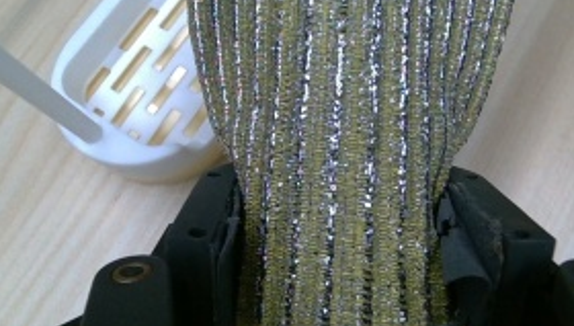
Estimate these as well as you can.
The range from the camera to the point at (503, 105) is 6.8 in.
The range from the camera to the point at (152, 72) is 6.9 in.
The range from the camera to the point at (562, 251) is 6.1 in.
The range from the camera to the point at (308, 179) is 3.1 in.
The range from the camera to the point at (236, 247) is 3.3 in.
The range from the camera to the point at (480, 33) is 3.3 in.
